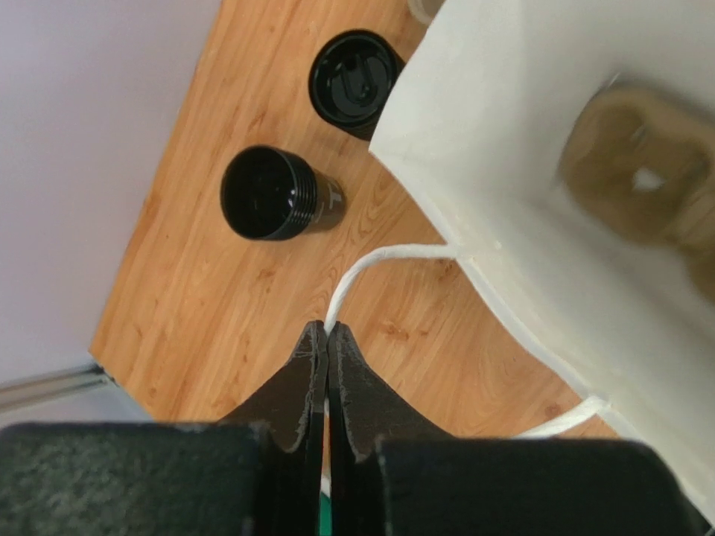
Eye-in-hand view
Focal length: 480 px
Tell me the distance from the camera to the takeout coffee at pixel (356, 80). 46.8 centimeters.
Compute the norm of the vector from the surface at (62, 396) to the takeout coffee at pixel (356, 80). Straight line: 64.4 centimeters.
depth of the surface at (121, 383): Looks like 72.2 centimeters.
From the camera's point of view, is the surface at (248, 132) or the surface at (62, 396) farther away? The surface at (62, 396) is further.
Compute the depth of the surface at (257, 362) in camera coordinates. Approximately 61.2 centimeters.
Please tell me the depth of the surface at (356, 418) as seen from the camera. Around 7.6 centimeters.
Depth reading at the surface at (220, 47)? Close to 62.4 centimeters.
